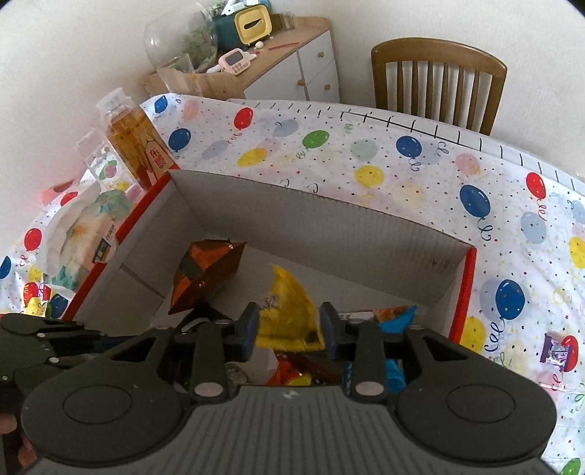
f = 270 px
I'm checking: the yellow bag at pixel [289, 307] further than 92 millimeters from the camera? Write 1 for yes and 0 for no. 1
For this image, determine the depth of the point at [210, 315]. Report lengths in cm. About 24.5 centimeters from the camera.
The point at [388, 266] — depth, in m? 0.201 meters from the camera.
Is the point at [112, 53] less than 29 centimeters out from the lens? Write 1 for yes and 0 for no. 0
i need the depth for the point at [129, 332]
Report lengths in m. The depth is 0.247 meters.
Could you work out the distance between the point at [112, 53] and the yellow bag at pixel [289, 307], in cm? About 77.9 centimeters.
